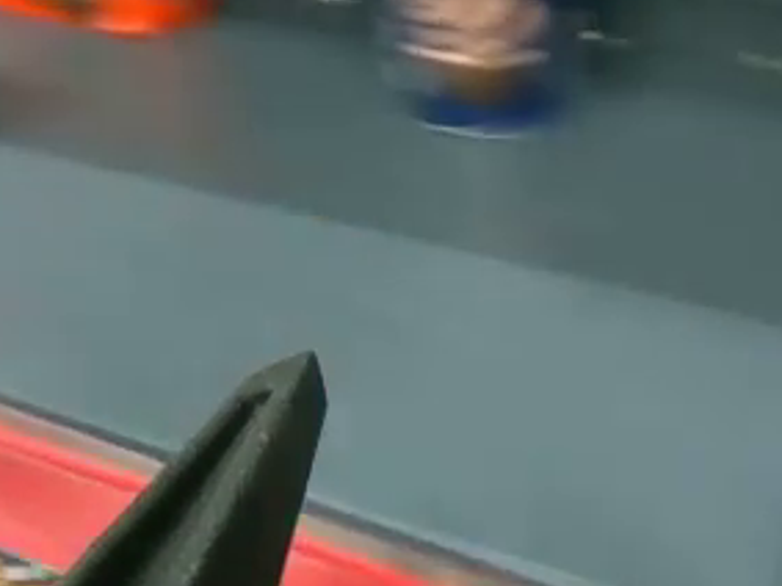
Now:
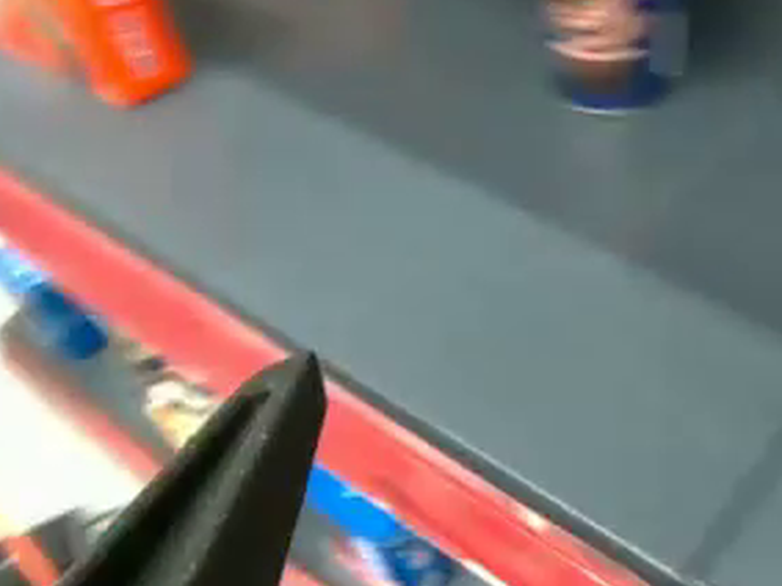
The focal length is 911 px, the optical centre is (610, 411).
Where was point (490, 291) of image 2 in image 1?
[410, 328]
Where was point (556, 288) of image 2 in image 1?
[499, 311]
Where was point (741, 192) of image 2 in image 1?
[689, 183]
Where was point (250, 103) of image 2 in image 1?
[17, 172]
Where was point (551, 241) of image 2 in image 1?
[474, 262]
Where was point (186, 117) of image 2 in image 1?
out of view
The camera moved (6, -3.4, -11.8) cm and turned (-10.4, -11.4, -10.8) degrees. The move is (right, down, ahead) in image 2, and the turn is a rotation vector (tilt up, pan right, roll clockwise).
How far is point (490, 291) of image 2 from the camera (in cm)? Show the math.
In image 1: (410, 328)
Lens distortion: small
Without the rotation = (410, 328) rotated by (10.4, 11.4, 10.8) degrees = (625, 141)
Parallax in y = 141 - 291 = -150 px
Pixels from centre = 141 - 411 = -270 px
Depth = (focal length · move down - pixels from centre · move ahead) / parallax = (911 · (-3.4) - (-270) · (-11.8)) / (-150) = (-3097.4 - 3186) / (-150) = -6283.4 / (-150) = 41.9 cm
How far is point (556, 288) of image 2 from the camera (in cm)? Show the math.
In image 1: (499, 311)
Lens distortion: small
Without the rotation = (499, 311) rotated by (10.4, 11.4, 10.8) degrees = (717, 137)
Parallax in x = 717 - 556 = 161 px
Pixels from centre = 717 - 610 = 107 px
Depth = (focal length · move right - pixels from centre · move ahead) / parallax = (911 · 6 - 107 · (-11.8)) / 161 = (5466 - (-1262.6)) / 161 = 6728.6 / 161 = 41.8 cm
